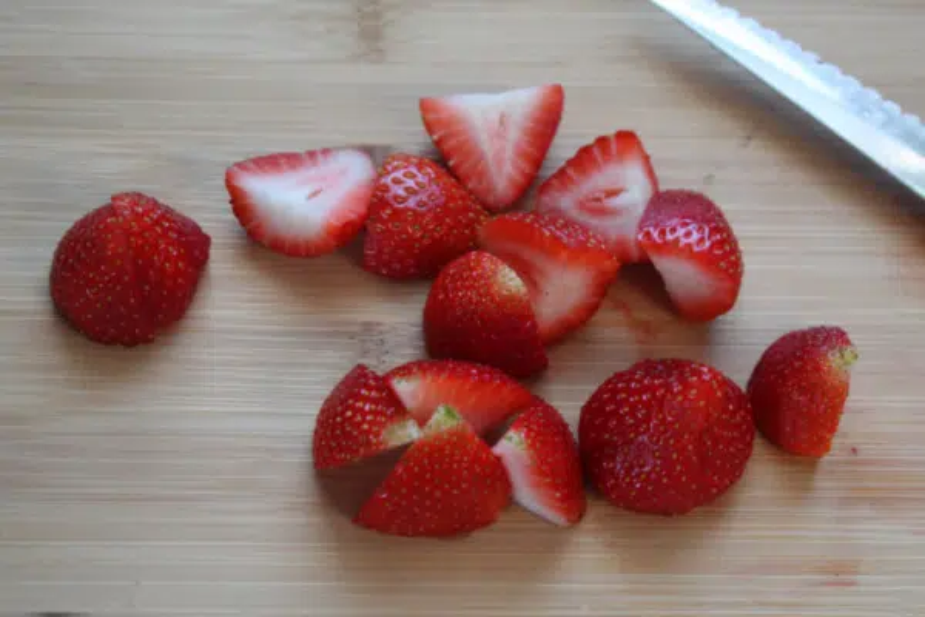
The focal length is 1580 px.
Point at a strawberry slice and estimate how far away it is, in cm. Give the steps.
Location: (440, 485)
Edges: (363, 526), (492, 454)
Span in pixels = √((492 − 363)² + (526 − 454)²) = 148 px
True span ≈ 3.0 cm
Distance from the camera = focal length × true span ÷ span in pixels = 1580 × 3.0 ÷ 148 = 32.0 cm
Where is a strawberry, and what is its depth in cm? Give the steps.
Location: (666, 435)
Edges: (581, 451), (753, 420)
Span in pixels = √((753 − 581)² + (451 − 420)²) = 175 px
True span ≈ 3.7 cm
Distance from the camera = focal length × true span ÷ span in pixels = 1580 × 3.7 ÷ 175 = 33.4 cm
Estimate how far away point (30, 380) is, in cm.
34.8
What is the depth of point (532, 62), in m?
0.398
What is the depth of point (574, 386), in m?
0.357
